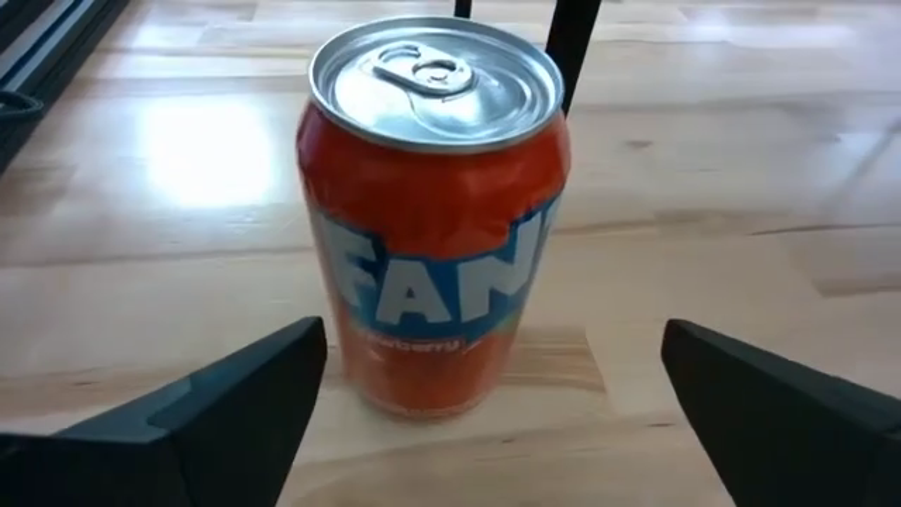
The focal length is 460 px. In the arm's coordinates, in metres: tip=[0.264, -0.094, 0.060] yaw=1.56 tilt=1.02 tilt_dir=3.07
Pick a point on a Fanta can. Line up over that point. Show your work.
Fanta can: pixel (432, 211)
Going straight down, the gripper lands at: (460, 436)
Offset right in the picture: about -0.017 m
Offset up in the picture: about 0.015 m
Picture right, in the arm's axes = (cos(yaw), sin(yaw)) = (cos(1.56), sin(1.56)) = (0.011, 1.000)
Picture up, in the arm's axes = (-sin(yaw), cos(yaw)) = (-1.000, 0.011)
Move = offset right * picture right + offset up * picture up = -0.017 * (0.011, 1.000) + 0.015 * (-1.000, 0.011) = (-0.015, -0.017) m
New position = tip + move = (0.264, -0.094) + (-0.015, -0.017) = (0.249, -0.111) m
Distance to move = sqrt((-0.015)^2 + (-0.017)^2) = 0.023 m
Lined up before the move (within 0.02 m)? 0.023 >= 0.02, so no
